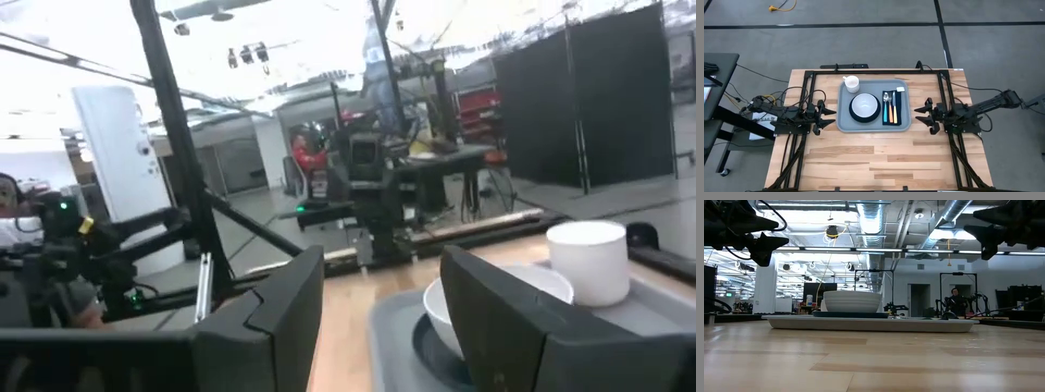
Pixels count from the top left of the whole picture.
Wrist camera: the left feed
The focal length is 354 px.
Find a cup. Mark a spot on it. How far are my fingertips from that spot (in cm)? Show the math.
Where the fingertips would meet: pixel (384, 258), depth ≈ 10.9 cm
Cup: pixel (592, 261), depth ≈ 42.3 cm
Ahead = object depth − fingertip depth = 42.3 − 10.9 = 31.4 cm
Right of the fingertips ≈ 28.5 cm
Down from the fingertips ≈ 5.9 cm
Total distance = √(ahead² + right² + down²) = √(31.4² + 28.5² + 5.9²) = 42.8 cm
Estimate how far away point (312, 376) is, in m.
0.43
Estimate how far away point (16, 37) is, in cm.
333.8
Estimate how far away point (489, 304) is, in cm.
7.7
